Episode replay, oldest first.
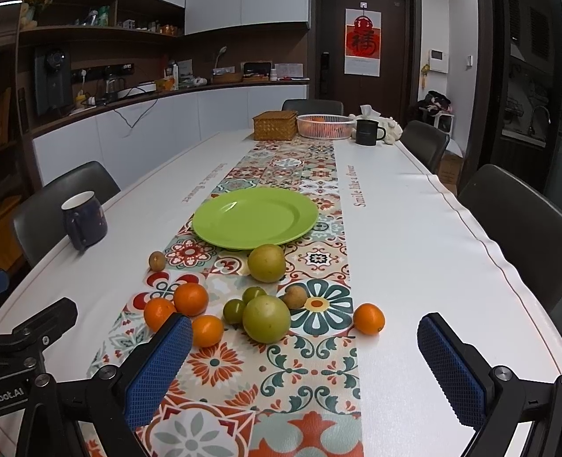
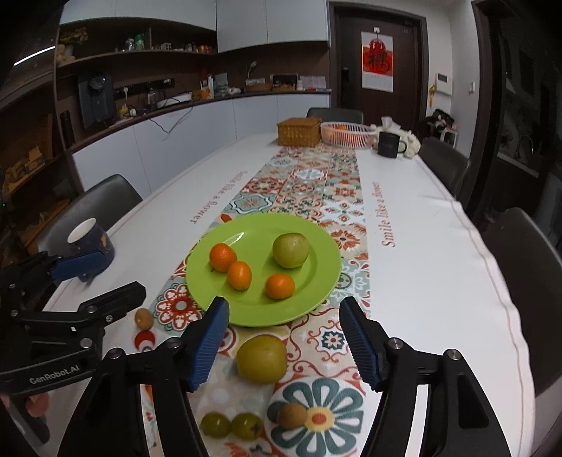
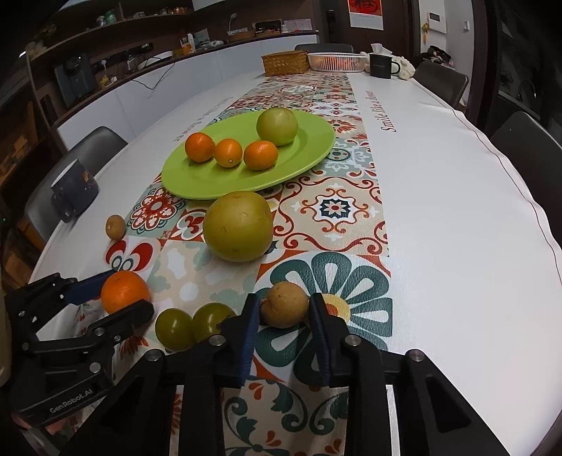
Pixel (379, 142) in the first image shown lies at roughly 1057 mm from the camera.
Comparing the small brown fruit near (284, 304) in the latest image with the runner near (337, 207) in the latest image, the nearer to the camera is the small brown fruit.
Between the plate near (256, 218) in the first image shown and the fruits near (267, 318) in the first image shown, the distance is 265 mm.
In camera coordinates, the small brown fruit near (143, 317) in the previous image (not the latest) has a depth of 219 mm.
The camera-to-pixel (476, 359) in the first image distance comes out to 64 mm.
